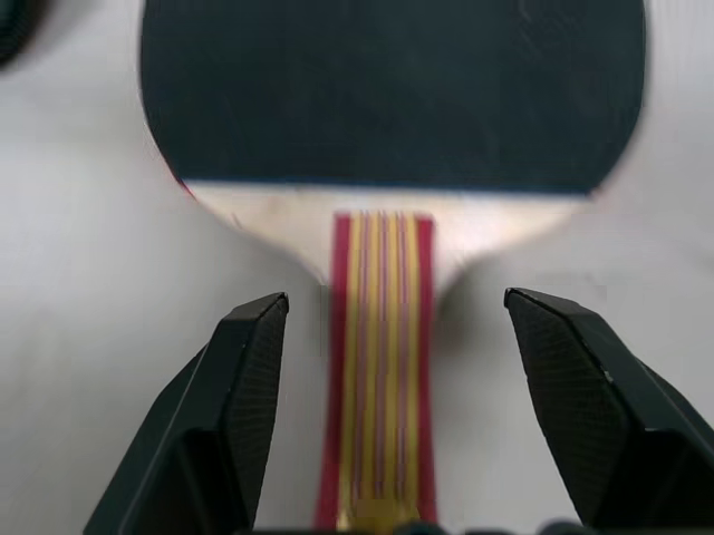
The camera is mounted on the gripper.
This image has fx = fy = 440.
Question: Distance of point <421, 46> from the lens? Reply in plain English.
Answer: Looks like 119mm.

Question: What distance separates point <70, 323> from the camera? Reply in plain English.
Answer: Approximately 121mm.

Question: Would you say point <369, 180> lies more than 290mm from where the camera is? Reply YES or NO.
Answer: NO

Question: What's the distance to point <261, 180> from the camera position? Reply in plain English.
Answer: It's about 115mm away.

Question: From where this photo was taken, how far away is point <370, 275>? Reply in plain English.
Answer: Close to 106mm.

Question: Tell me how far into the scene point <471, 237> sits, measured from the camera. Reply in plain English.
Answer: It's about 113mm away.

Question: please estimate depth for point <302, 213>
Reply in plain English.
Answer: It's 113mm away.

